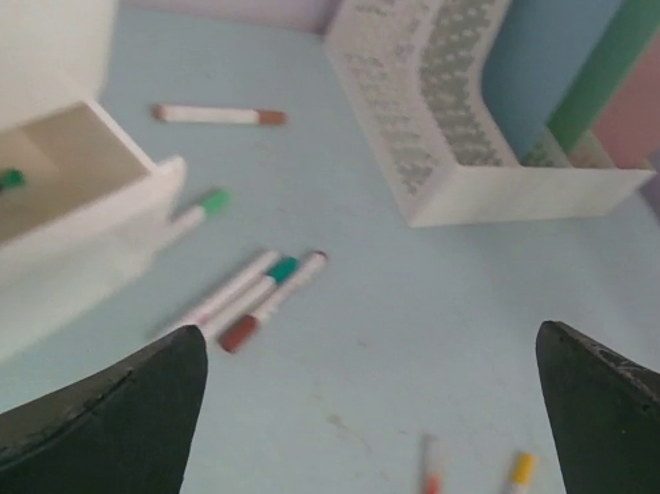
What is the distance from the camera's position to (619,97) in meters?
0.66

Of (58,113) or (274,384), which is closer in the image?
(58,113)

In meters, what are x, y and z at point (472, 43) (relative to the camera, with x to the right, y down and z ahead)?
(0.146, -0.207, 0.578)

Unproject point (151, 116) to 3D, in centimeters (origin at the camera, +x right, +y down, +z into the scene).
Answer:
(-15.1, -11.1, 50.3)

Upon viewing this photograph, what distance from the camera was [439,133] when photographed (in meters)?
0.51

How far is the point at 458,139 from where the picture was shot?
23.71 inches

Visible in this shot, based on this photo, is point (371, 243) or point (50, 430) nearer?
point (50, 430)

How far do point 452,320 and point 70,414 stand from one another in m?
0.45

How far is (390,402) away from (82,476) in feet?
1.21

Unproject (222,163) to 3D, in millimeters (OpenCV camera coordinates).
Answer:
(-92, -72, 507)

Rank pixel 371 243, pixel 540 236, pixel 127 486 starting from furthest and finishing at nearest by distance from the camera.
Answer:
pixel 540 236 → pixel 371 243 → pixel 127 486

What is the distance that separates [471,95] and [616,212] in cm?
30.9

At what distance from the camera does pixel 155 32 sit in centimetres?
56.3

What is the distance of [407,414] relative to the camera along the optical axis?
17.26 inches

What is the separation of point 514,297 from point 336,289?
0.20 m

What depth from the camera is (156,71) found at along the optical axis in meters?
0.54

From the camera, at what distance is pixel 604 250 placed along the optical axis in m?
0.68

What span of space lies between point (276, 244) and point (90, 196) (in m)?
0.18

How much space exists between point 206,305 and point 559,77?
366 mm

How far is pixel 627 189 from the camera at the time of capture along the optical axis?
2.198 feet

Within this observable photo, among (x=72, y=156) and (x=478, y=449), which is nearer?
(x=72, y=156)

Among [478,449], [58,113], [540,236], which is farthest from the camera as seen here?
[540,236]

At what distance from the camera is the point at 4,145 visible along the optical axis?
32.6 cm
